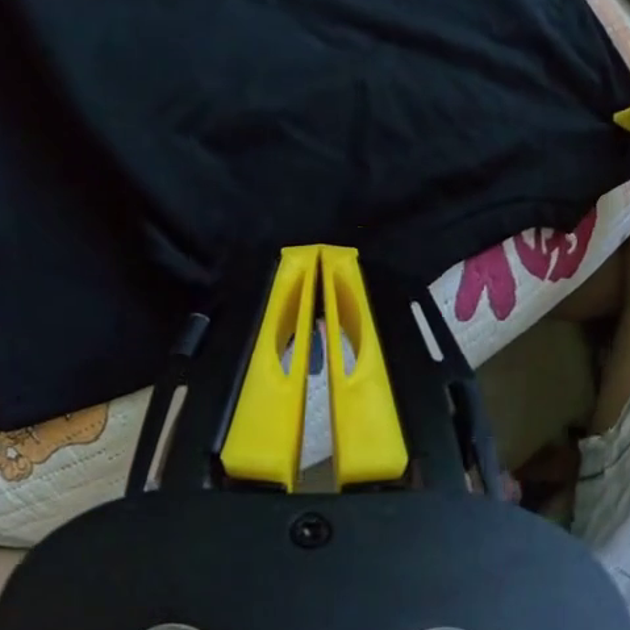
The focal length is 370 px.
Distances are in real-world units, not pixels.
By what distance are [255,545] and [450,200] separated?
0.797 feet

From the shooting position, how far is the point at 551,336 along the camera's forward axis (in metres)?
0.996

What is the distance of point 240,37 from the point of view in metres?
0.198

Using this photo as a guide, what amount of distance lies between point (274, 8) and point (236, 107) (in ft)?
0.297

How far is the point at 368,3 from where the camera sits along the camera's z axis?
21.8 cm

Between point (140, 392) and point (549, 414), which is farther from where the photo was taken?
point (549, 414)

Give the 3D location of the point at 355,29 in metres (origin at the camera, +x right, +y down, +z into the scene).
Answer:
(0.031, -0.208, 0.217)

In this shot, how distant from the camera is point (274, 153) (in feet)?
0.691

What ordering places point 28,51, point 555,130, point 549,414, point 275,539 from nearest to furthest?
point 275,539, point 28,51, point 555,130, point 549,414

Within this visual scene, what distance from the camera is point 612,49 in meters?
0.289

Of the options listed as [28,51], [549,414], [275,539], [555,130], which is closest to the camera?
[275,539]

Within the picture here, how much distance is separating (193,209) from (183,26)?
132mm

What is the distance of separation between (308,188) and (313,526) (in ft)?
0.642

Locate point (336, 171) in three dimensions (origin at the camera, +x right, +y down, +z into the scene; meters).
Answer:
(0.013, -0.090, 0.221)

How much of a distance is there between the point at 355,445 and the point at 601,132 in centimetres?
40.0

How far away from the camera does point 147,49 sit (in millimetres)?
183

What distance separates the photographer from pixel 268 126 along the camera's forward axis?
0.208 metres

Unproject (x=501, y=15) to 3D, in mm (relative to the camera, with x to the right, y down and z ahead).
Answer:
(182, -275, 244)

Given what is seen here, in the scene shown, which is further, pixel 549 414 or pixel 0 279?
pixel 549 414

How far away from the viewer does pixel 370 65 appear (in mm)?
222

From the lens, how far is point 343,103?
0.720 feet

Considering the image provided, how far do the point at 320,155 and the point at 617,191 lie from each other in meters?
0.335

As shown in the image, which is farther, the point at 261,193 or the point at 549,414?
the point at 549,414
